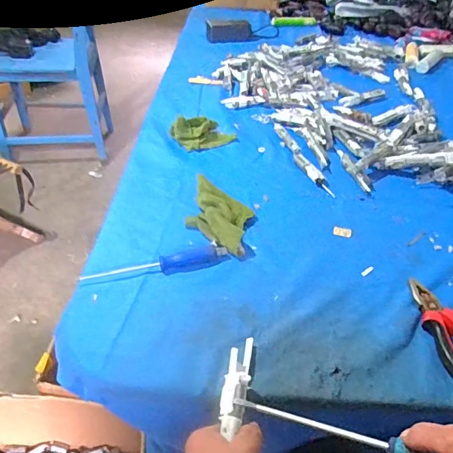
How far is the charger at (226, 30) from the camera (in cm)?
131.7
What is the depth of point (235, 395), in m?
0.435
